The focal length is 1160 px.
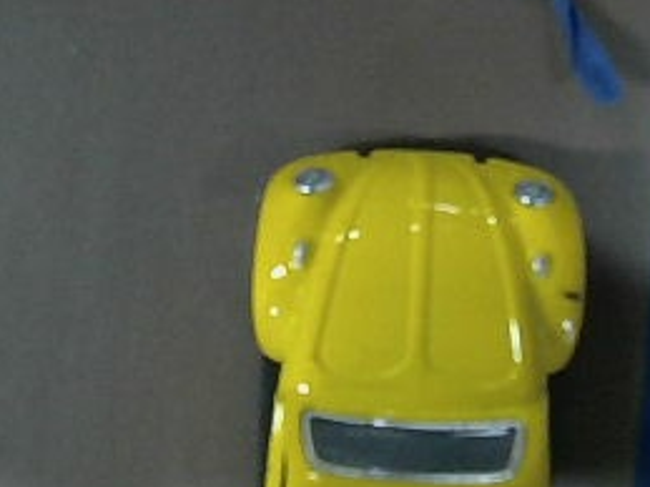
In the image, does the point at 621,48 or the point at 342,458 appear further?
the point at 621,48

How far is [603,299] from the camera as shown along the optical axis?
0.188 meters

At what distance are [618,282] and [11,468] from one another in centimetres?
10.5

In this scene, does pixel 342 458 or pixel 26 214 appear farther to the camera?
pixel 26 214

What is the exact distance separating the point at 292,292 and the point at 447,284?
0.023 m

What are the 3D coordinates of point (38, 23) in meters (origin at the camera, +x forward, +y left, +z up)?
(0.186, 0.045, 0.035)

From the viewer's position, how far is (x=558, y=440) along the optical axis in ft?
0.630

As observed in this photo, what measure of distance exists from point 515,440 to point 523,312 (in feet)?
0.059

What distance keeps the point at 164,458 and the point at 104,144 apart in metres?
0.053

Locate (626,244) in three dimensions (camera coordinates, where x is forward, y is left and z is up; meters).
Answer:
(0.186, -0.049, 0.000)

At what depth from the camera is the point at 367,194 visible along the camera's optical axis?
0.168m

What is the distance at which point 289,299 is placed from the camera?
169 mm

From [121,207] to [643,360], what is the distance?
0.292 feet

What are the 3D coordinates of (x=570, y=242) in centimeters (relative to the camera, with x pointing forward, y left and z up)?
(16.7, -3.6, 0.0)

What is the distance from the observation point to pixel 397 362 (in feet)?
0.531

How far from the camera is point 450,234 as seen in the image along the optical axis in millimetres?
164

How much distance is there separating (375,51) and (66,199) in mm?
55

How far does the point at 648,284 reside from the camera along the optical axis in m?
0.187

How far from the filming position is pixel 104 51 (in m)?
0.186

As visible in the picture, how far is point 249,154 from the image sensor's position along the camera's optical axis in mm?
188
